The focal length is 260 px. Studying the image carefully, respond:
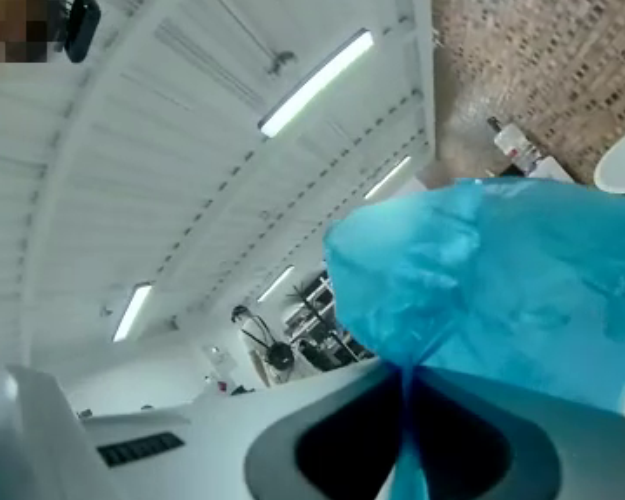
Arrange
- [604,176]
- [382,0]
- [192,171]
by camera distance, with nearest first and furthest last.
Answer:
[604,176]
[382,0]
[192,171]

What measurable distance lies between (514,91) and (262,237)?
402.4cm

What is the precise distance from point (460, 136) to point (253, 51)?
279.9 cm

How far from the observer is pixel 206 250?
3.775 m

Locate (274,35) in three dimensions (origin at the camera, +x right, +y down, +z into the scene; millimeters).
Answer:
(-406, -1578, 1712)

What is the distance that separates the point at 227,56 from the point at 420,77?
8.492 ft

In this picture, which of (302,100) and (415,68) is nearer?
(302,100)

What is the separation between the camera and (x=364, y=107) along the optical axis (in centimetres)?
304.2

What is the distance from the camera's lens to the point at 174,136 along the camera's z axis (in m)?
2.072

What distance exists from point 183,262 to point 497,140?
3.593 m

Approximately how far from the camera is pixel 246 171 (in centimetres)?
281.0

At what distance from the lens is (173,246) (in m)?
3.230

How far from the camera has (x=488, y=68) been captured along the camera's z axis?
147.7cm

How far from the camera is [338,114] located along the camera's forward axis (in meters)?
2.916

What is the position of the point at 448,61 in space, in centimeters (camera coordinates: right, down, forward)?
(117.0, -183.8, 191.5)

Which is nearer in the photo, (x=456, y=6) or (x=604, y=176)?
(x=604, y=176)

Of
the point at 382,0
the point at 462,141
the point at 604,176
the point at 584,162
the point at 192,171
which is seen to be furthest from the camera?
the point at 462,141

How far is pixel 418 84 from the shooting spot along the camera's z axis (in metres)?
3.087

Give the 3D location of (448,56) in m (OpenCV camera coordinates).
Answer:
(1.125, -1.828, 1.835)

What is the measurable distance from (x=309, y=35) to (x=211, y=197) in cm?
190.9

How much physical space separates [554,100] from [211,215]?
3354mm

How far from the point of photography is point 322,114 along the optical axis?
2.744 metres
